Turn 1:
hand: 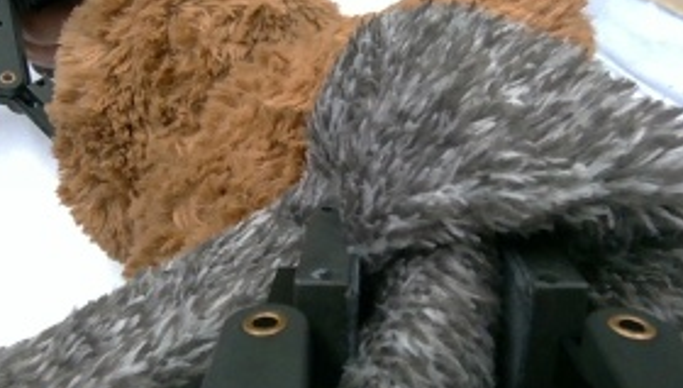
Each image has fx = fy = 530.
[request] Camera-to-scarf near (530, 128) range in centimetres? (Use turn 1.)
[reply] 8.1
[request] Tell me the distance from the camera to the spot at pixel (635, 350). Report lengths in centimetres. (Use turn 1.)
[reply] 6.2
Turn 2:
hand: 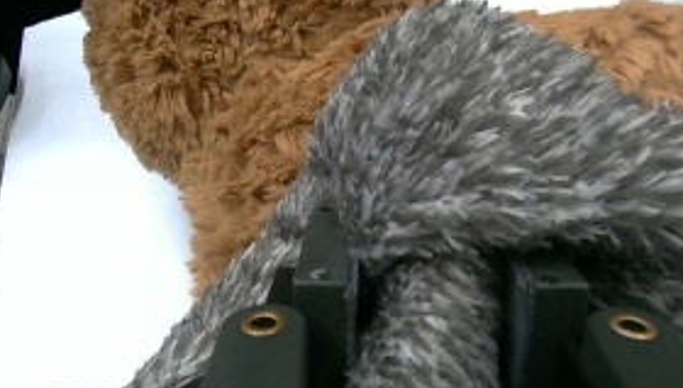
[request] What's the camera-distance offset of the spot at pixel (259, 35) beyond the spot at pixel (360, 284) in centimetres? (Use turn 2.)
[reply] 9.8
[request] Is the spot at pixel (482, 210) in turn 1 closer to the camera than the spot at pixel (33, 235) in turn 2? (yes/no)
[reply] yes
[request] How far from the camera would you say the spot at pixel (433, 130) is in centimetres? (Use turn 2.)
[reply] 8.5
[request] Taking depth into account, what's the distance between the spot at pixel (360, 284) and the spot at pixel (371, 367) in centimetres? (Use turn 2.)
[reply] 1.4
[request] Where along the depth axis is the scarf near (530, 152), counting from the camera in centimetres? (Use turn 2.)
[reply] 7.8
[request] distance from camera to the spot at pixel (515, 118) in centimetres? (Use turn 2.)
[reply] 8.1
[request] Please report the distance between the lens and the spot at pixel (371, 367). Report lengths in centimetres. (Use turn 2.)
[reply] 7.1
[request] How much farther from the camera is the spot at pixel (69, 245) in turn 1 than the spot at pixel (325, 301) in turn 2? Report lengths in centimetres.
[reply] 19.2
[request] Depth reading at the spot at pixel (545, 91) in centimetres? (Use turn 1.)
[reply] 8.5
